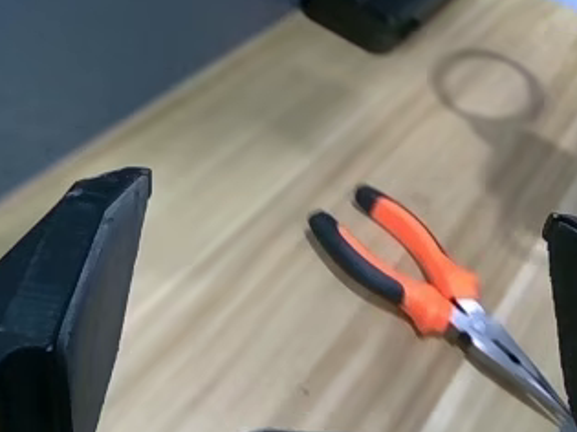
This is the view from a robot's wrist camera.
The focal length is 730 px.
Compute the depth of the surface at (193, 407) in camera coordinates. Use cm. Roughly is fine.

32

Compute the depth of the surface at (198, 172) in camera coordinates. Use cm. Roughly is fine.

42

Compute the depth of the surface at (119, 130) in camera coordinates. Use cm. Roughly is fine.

42

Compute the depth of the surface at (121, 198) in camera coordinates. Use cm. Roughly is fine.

11

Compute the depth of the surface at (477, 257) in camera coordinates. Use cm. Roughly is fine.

40

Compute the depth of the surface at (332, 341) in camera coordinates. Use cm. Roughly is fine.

35

